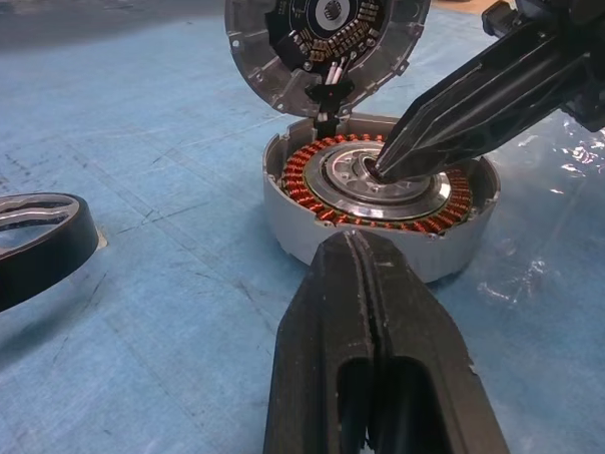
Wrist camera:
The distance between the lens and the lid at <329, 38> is 174 millimeters.
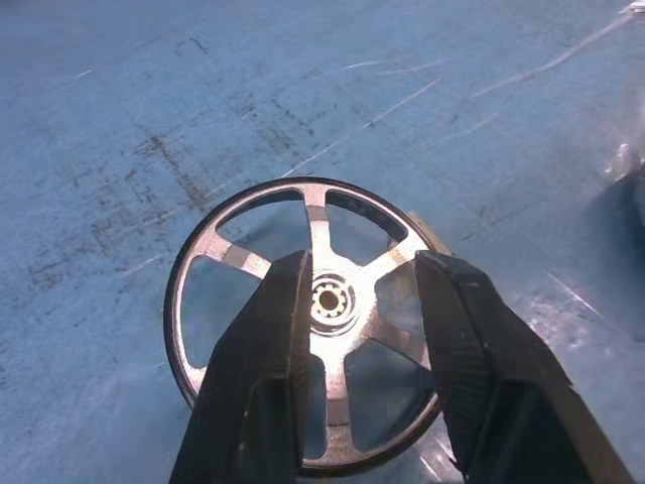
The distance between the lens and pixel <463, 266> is 94 millimeters.
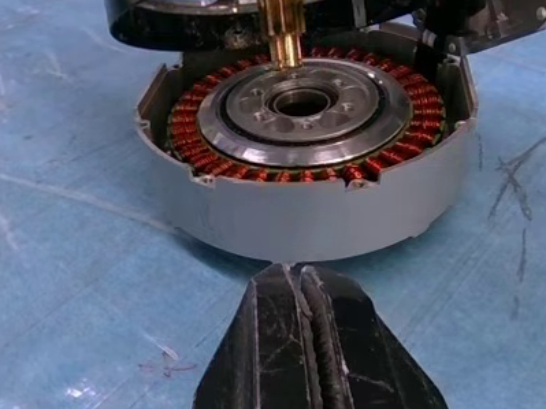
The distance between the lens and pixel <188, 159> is 146 millimeters.
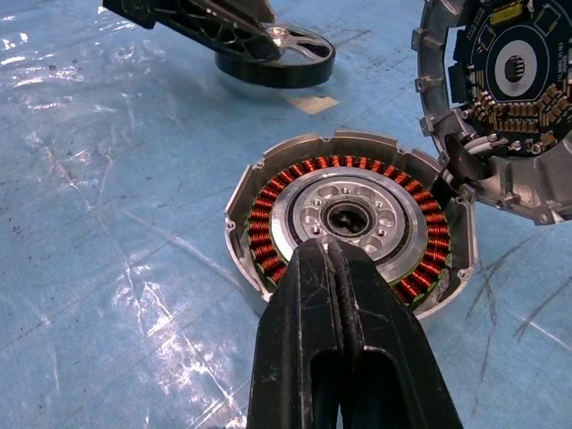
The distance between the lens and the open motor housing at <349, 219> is 148 millimeters.
